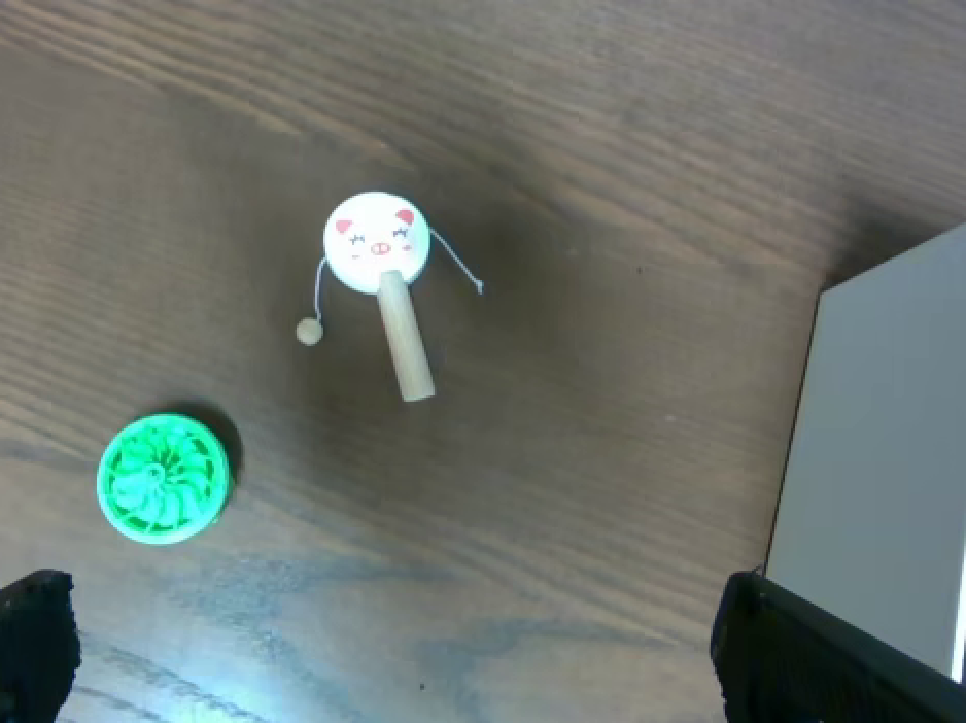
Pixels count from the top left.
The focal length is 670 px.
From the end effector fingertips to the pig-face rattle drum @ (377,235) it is 23.7 centimeters.
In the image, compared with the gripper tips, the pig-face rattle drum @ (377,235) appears higher.
